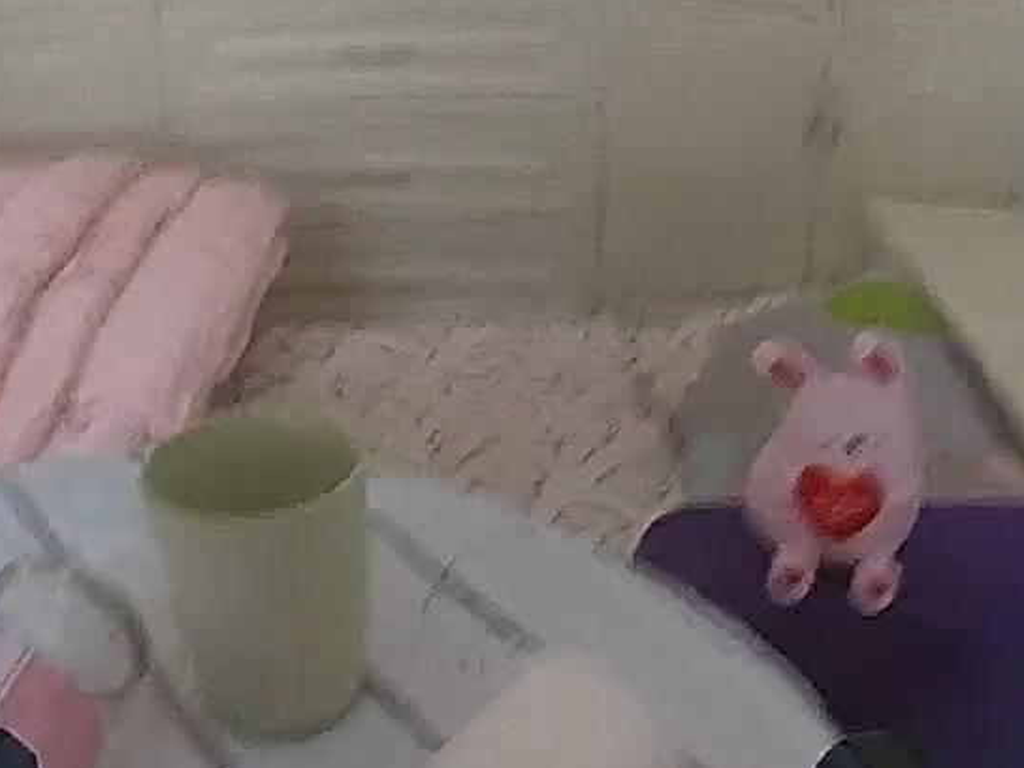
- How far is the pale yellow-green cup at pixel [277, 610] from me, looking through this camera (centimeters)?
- 38.0 cm from the camera.
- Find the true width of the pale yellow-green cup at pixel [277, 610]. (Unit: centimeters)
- My estimate is 6.8 cm.
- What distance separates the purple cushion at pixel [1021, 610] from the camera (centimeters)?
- Maybe 69.2 cm.
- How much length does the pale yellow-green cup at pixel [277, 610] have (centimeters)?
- I'd guess 11.8 cm.
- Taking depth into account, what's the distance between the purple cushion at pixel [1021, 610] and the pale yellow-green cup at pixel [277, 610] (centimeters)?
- Somewhere around 54.7 cm.
